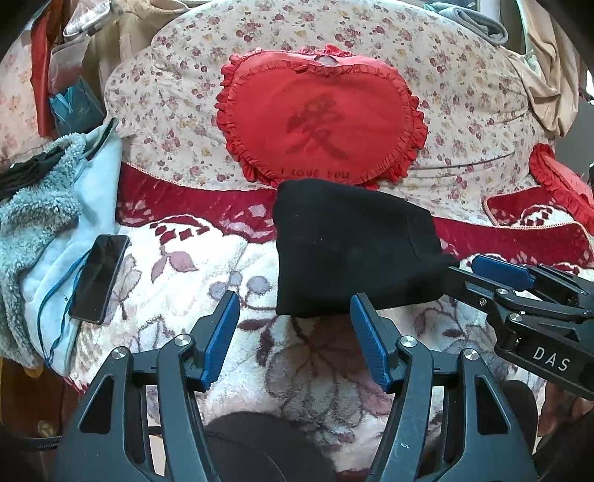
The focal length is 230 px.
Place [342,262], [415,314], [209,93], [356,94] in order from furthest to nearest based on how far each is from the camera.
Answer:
[209,93]
[356,94]
[415,314]
[342,262]

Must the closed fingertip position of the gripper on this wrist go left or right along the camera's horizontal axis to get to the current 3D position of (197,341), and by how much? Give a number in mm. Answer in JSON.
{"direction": "left", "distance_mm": 37}

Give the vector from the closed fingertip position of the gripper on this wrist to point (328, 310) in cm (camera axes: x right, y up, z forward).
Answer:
(3.0, -2.4, 6.2)

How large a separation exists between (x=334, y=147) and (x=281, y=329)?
12.77 inches

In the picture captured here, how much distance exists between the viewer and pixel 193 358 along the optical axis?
0.233ft

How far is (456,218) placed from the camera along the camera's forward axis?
0.404 m

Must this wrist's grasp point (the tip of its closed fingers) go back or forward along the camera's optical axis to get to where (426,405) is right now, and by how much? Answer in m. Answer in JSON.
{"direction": "back", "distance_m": 0.085}

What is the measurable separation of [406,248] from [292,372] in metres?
0.181

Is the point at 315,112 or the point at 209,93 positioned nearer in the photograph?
the point at 315,112

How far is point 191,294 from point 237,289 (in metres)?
0.058

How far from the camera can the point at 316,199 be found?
23.0cm

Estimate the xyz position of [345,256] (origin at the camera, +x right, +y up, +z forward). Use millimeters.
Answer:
(48, -13, 215)

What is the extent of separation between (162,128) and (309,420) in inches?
26.99

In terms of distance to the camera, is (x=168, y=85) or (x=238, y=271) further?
(x=168, y=85)

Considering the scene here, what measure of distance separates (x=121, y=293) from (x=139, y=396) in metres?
0.262

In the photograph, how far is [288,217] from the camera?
22.4 centimetres

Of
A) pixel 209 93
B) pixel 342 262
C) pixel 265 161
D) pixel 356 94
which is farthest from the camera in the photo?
pixel 209 93

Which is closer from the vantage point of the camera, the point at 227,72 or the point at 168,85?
the point at 227,72

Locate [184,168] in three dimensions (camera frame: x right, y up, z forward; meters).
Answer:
(-0.274, 0.187, 0.504)

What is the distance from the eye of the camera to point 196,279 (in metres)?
0.262

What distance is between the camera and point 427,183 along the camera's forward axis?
486mm

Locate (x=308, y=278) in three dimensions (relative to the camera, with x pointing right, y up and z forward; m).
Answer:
(0.012, -0.030, 0.191)

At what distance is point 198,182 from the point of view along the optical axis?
490 mm

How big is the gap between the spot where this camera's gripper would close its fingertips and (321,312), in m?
0.072

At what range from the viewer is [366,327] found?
0.091 meters

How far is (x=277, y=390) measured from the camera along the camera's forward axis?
0.185 metres

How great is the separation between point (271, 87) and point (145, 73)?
0.490 meters
